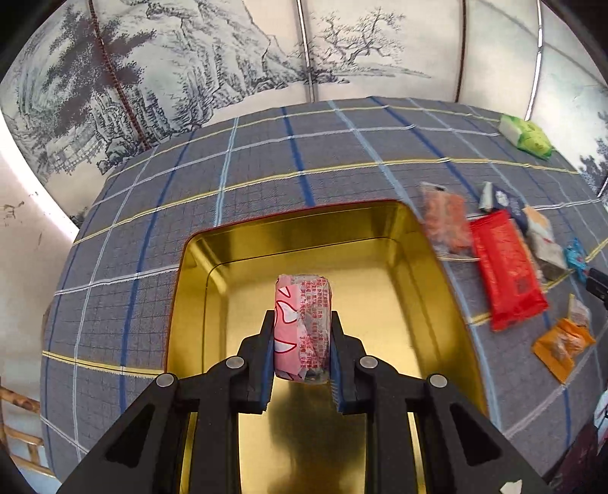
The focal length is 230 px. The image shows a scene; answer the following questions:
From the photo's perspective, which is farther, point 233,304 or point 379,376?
point 233,304

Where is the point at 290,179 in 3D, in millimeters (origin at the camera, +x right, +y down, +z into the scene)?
(-14, -96, 274)

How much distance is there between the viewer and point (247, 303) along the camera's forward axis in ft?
0.612

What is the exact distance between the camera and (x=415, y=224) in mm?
154

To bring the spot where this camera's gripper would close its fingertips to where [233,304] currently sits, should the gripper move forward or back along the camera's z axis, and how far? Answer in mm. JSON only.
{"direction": "forward", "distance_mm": 56}

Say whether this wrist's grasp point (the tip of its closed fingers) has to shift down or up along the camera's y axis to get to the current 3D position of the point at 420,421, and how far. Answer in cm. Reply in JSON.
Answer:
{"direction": "down", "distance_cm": 2.0}

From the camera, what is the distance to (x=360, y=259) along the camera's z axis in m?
0.197

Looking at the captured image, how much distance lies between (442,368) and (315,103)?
0.528 meters

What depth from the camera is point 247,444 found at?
4.83 inches

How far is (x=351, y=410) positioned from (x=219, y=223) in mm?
230

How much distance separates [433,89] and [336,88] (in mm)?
322

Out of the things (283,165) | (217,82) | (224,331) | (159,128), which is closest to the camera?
(224,331)

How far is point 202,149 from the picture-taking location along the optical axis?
1.209 feet

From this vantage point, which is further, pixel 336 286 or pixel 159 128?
pixel 159 128

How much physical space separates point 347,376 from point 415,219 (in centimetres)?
12.3

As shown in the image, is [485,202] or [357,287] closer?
[357,287]

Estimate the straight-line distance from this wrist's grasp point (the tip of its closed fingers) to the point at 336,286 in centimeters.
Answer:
6.3

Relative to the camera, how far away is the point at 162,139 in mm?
521

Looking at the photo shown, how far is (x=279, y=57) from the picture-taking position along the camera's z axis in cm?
43.0

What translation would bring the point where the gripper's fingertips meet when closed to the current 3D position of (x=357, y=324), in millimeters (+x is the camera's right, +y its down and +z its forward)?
(41, 14, 36)

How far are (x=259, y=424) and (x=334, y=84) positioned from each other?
0.718 m

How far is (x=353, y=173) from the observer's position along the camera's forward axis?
269 millimetres

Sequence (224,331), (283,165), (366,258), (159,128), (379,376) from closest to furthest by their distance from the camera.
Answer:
1. (379,376)
2. (224,331)
3. (366,258)
4. (283,165)
5. (159,128)

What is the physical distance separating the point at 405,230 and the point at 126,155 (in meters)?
0.754

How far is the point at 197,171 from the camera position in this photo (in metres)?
0.321

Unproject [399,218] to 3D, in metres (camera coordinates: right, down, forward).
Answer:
(0.076, -0.031, 0.170)

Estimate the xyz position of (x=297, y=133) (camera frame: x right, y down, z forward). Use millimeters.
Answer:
(-8, -207, 348)
